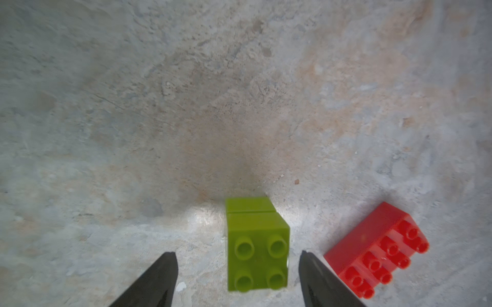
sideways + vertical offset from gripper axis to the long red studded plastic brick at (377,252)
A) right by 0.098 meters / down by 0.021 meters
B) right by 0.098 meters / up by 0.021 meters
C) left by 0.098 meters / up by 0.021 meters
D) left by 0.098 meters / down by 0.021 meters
A

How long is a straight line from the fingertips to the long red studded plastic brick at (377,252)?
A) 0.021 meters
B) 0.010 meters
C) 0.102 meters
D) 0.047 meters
C

